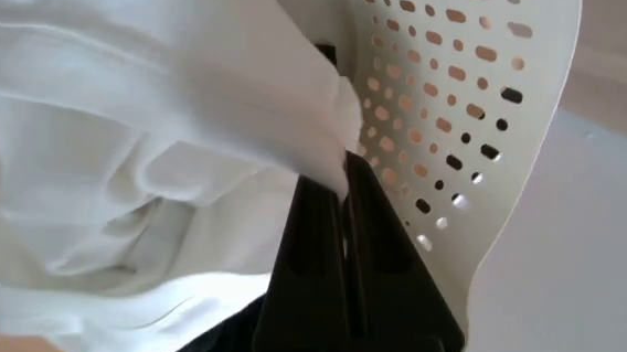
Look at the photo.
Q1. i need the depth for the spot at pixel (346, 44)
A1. 553 mm

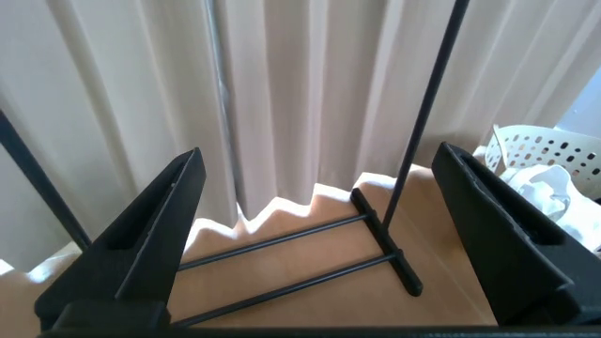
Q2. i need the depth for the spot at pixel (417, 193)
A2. 1183 mm

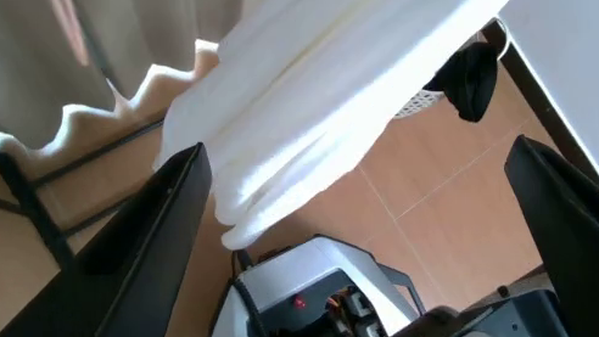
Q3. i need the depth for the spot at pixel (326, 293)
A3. 1034 mm

